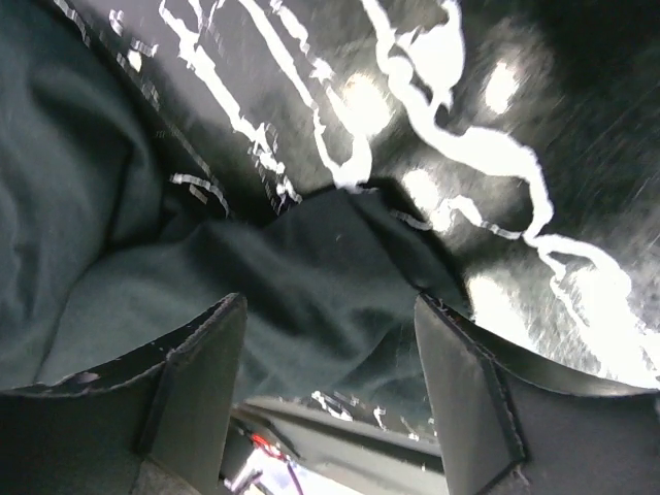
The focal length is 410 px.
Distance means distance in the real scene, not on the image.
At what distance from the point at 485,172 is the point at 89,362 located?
0.638 ft

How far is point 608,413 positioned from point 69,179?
0.20 metres

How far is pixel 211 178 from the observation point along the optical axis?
0.609 ft

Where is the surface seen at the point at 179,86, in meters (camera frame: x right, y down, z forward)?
(-0.059, -0.064, 0.154)

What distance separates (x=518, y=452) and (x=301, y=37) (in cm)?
11.1

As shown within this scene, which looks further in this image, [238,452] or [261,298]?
[238,452]

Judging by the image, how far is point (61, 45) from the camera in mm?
163

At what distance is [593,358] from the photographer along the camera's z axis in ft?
0.43

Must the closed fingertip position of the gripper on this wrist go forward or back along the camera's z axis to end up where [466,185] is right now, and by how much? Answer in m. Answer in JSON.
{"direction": "back", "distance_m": 0.035}

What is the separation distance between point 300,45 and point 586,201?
0.284 feet

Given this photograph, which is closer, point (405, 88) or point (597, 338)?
point (405, 88)

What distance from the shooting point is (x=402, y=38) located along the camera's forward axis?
9.7 centimetres

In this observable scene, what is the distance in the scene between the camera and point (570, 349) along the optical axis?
0.13 m

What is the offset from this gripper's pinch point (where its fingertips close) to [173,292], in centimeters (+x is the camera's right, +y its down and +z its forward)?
(-6.7, -0.2, 2.3)

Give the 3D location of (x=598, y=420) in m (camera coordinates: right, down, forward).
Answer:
(0.031, 0.020, 0.047)

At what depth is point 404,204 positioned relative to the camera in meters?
0.13

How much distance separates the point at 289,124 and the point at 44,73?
0.11 meters

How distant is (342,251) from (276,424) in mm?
357

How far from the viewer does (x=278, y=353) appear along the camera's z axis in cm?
17.1

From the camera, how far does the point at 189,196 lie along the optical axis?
206 mm

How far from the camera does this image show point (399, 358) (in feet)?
0.58

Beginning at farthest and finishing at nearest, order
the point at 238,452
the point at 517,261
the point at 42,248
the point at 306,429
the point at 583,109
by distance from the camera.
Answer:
1. the point at 238,452
2. the point at 306,429
3. the point at 42,248
4. the point at 517,261
5. the point at 583,109

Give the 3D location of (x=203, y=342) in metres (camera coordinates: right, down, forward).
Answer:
(-0.032, 0.022, 0.099)

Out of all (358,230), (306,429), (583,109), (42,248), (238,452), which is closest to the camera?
(583,109)

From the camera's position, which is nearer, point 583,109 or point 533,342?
point 583,109

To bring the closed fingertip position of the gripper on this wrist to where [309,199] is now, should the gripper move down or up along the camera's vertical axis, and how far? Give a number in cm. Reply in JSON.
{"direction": "up", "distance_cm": 4.0}

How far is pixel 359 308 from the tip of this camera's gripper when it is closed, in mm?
15
